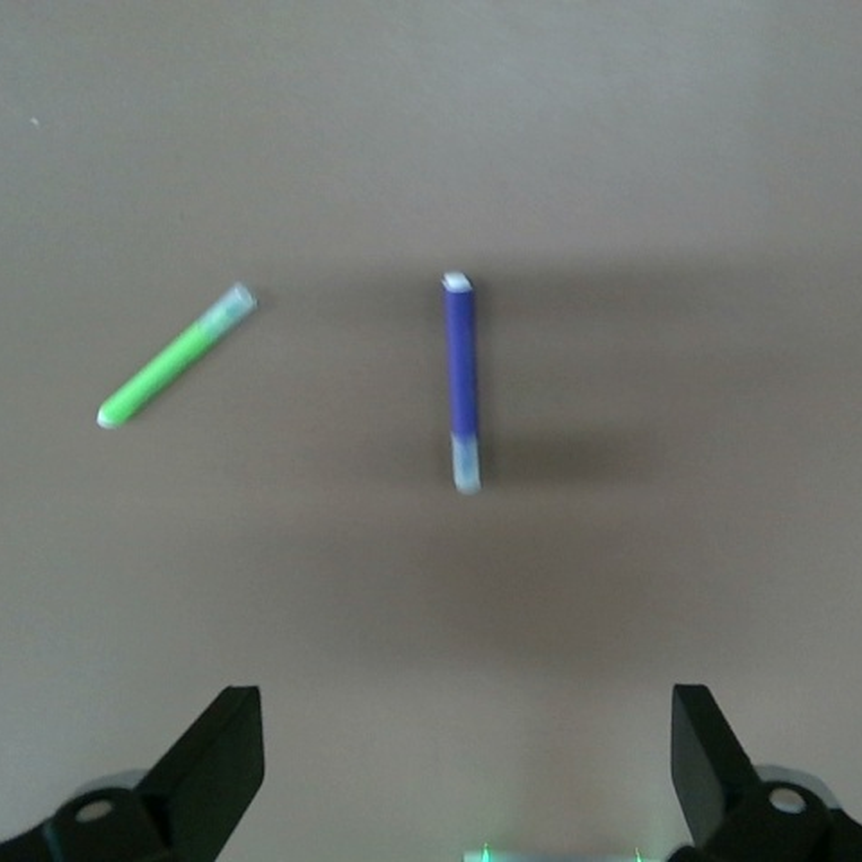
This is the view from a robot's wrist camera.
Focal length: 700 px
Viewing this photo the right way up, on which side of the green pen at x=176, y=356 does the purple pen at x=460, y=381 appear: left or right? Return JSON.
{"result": "right"}

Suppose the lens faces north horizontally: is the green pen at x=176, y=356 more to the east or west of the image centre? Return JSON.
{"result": "west"}

